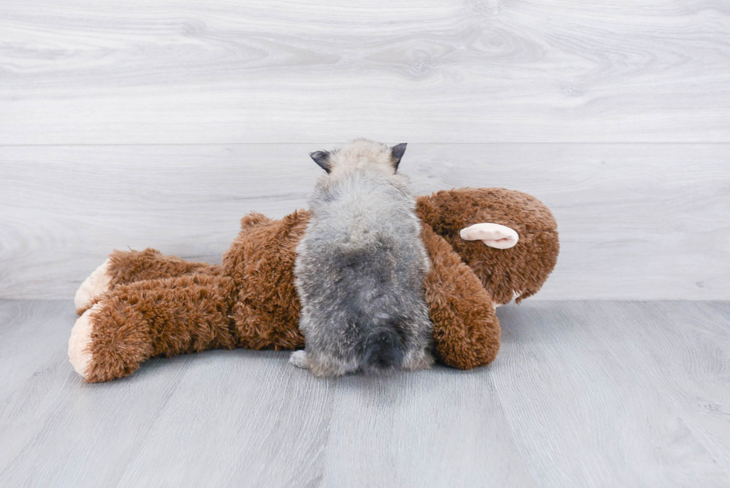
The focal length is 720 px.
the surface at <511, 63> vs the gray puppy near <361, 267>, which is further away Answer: The surface at <511, 63> is further away.
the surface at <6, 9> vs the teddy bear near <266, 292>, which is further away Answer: The surface at <6, 9> is further away.
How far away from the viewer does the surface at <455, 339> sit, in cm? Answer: The depth is 69.0 cm.
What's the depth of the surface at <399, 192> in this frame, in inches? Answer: It's roughly 28.0 in from the lens.
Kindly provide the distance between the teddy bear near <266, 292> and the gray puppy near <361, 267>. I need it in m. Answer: Roughly 0.113 m in a straight line.
